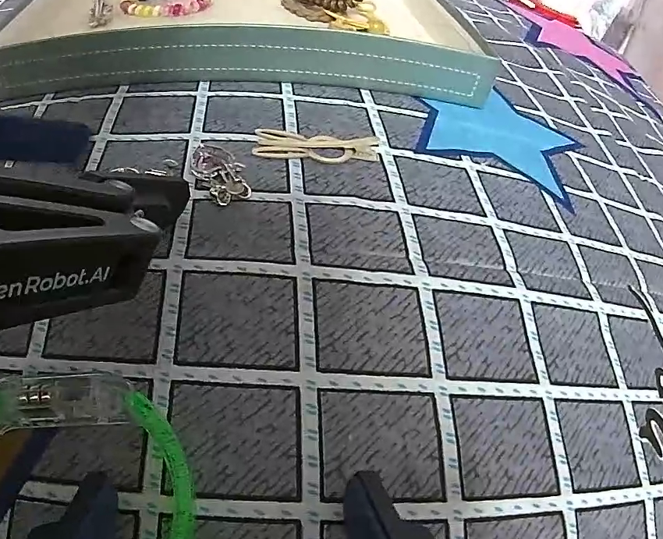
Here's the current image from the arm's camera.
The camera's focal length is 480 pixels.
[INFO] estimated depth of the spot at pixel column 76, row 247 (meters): 0.083
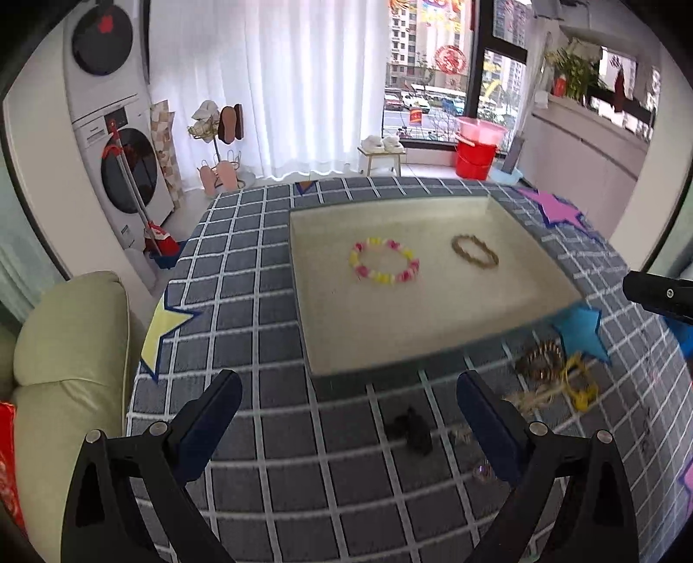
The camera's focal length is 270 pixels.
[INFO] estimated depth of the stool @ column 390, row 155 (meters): 1.524
